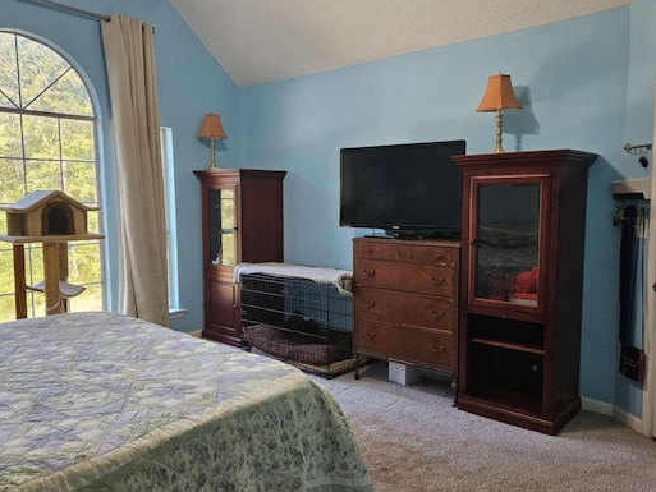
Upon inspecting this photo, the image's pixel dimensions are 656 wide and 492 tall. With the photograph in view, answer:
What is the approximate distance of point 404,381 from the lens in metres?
3.72

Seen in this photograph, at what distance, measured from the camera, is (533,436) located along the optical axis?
2.94m

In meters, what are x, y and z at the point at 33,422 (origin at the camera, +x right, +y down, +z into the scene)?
(-0.84, 0.51, 1.48)

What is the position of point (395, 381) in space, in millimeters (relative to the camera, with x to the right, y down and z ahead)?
(485, 974, 3780)

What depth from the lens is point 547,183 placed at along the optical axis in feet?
9.47

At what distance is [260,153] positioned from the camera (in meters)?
5.00

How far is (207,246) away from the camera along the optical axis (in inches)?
189

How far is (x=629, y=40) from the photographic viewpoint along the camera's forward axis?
3.01 metres

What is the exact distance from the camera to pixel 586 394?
3315 millimetres

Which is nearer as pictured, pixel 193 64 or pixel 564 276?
pixel 564 276

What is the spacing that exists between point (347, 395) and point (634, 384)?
1715 mm

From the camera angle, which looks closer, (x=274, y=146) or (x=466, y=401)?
(x=466, y=401)

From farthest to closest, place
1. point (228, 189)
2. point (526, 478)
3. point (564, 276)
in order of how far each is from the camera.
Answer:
point (228, 189) → point (564, 276) → point (526, 478)

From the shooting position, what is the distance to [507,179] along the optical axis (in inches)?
119

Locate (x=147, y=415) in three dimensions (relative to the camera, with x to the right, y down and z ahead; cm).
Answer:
(-53, 50, 151)

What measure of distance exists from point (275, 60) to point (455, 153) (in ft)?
6.49

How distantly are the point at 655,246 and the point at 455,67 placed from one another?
1.73m

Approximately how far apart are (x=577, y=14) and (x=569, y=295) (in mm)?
1665

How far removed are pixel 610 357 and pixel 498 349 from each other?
65 centimetres

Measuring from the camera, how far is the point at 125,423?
1461 millimetres

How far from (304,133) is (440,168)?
5.00ft

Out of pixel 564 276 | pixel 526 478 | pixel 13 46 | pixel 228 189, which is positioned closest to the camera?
pixel 526 478

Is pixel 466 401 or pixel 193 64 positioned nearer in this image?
pixel 466 401
